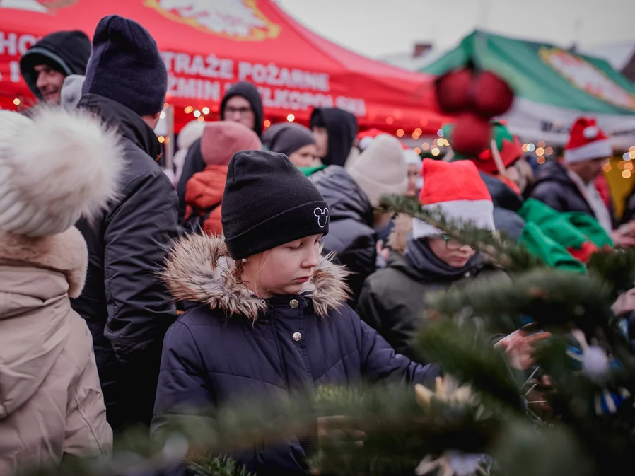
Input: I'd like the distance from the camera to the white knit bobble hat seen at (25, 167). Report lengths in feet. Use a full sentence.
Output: The distance from the camera to the white knit bobble hat seen at (25, 167) comes out to 5.3 ft.
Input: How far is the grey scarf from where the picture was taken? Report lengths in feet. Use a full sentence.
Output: Measured from the camera, the grey scarf is 8.1 ft away.
